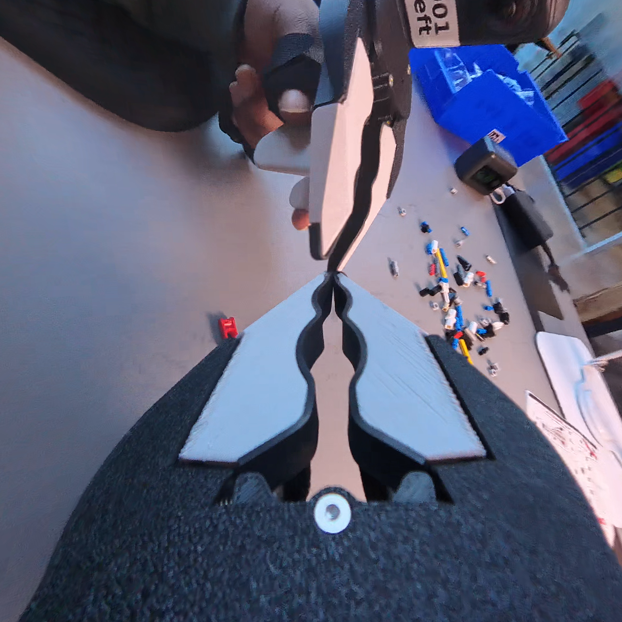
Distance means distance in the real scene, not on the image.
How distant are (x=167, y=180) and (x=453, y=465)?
237 mm

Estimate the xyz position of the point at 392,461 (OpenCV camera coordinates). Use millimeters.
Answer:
(18, 32, 67)

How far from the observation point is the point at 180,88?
0.784ft

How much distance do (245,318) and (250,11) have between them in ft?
0.603

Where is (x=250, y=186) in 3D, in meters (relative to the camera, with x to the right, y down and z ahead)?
(-0.047, -0.100, 0.260)

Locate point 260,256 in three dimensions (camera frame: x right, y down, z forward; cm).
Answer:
(-3.6, -4.0, 23.7)

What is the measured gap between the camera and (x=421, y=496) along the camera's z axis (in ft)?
0.184

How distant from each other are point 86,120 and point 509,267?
1.645 feet

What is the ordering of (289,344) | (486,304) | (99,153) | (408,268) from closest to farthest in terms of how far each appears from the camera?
1. (289,344)
2. (99,153)
3. (408,268)
4. (486,304)

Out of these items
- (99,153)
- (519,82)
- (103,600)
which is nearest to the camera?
(103,600)

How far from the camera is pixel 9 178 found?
177 millimetres

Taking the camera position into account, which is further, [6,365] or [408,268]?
[408,268]

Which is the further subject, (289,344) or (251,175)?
(251,175)

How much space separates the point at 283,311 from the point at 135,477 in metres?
0.060

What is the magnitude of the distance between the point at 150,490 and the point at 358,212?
0.140 meters

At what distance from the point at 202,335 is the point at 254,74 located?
0.154 meters

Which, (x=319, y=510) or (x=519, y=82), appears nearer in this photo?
(x=319, y=510)

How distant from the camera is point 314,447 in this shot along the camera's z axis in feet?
0.253

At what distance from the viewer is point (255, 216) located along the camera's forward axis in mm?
249

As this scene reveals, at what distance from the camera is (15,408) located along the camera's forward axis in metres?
0.143

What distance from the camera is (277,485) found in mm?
75

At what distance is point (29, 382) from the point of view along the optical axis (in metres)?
0.149

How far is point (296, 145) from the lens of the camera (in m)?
0.157
